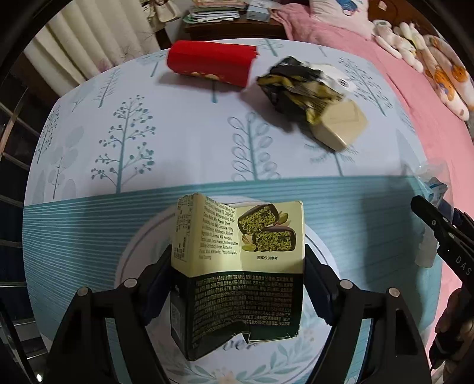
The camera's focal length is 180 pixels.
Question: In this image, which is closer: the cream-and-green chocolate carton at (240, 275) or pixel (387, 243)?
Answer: The cream-and-green chocolate carton at (240, 275)

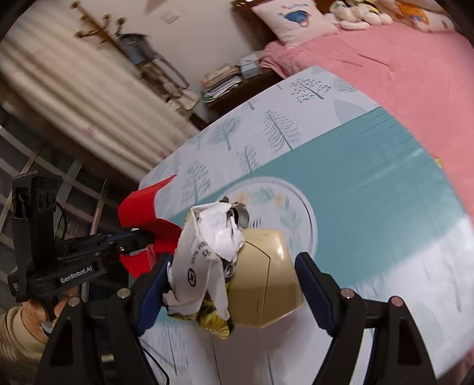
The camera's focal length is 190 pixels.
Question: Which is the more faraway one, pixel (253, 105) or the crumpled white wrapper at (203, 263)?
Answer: Pixel (253, 105)

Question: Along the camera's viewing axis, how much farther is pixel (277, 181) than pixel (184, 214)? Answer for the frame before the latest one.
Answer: 4.3cm

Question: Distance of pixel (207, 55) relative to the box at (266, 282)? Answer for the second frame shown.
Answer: 141.8cm

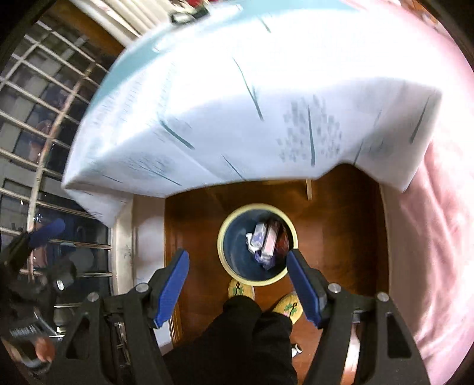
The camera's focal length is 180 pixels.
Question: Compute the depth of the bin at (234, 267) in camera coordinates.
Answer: 55.7cm

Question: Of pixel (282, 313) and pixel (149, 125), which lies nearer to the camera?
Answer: Pixel (149, 125)

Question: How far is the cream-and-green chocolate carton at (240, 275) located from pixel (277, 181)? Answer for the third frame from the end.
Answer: 7.3cm

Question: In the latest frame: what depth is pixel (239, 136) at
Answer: 17.9cm

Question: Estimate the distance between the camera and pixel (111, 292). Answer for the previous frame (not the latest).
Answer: 51.5cm

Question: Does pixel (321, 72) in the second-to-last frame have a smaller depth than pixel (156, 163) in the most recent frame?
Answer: No

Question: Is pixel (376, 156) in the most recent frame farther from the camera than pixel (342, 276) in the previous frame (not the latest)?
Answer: Yes

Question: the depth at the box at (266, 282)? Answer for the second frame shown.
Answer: 9.1cm

